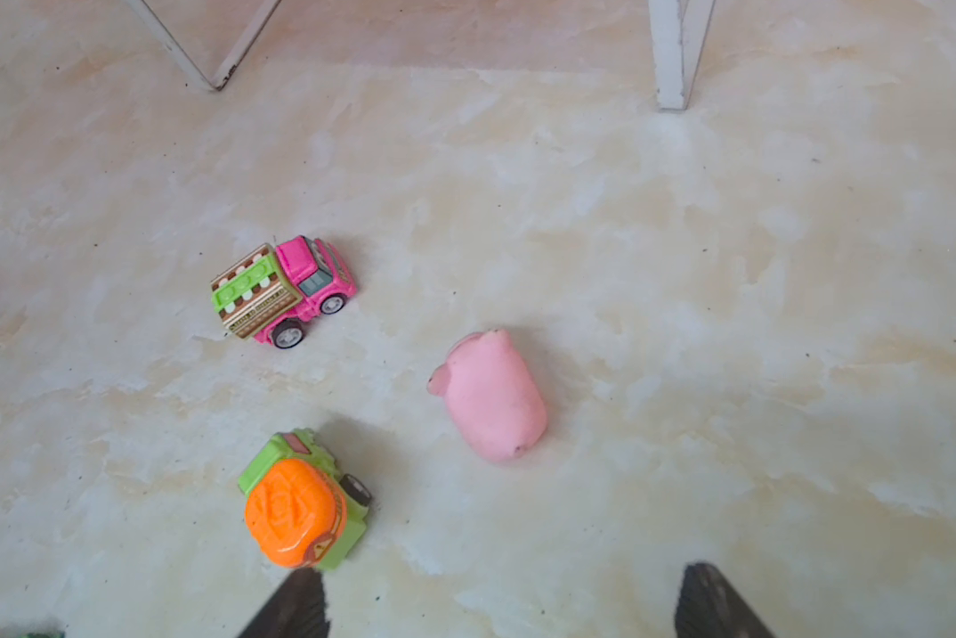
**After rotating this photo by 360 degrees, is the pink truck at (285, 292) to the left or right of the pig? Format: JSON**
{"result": "left"}

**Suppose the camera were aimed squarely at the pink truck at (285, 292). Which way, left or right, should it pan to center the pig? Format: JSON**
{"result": "right"}

